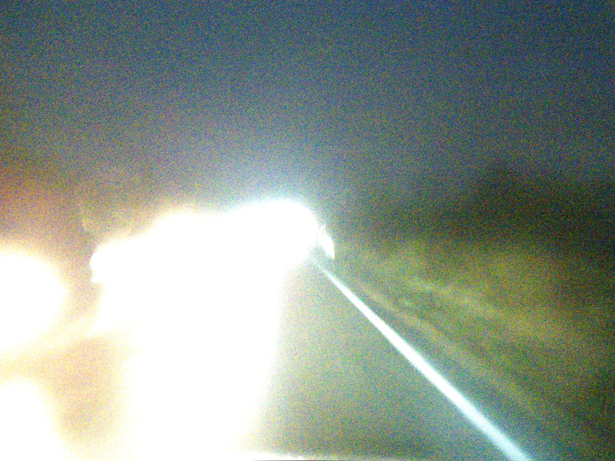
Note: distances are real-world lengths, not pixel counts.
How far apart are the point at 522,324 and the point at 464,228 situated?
7.11m

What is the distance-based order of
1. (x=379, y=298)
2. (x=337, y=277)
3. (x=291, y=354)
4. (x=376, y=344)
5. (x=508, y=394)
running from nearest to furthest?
(x=508, y=394) < (x=291, y=354) < (x=376, y=344) < (x=379, y=298) < (x=337, y=277)

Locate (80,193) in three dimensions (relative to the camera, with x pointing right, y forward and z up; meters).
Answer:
(-9.64, 26.22, 1.51)

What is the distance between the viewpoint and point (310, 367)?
697 centimetres

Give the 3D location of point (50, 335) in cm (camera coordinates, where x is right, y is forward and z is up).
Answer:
(-340, 821, -133)

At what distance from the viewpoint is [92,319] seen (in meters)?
9.90

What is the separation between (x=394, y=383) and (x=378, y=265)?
76.8ft

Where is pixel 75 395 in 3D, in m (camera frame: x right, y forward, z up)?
(-2.15, 5.72, -1.45)

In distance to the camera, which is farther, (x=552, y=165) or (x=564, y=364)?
(x=552, y=165)

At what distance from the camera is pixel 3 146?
68.0 feet

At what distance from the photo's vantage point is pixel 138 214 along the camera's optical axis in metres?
38.0

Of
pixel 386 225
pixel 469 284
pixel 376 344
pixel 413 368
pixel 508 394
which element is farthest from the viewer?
pixel 386 225

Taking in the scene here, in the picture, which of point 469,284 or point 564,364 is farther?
point 469,284

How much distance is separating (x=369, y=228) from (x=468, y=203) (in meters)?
22.3

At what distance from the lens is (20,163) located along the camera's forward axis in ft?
75.6

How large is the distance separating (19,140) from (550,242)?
1815cm

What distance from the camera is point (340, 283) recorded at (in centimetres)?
1778

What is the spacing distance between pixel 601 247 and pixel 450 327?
172 inches

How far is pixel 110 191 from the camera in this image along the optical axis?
1291 inches

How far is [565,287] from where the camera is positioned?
39.9ft

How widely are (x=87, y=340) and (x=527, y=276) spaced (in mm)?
9747

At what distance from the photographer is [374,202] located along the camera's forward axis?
123 ft

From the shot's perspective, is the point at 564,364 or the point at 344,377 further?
the point at 564,364
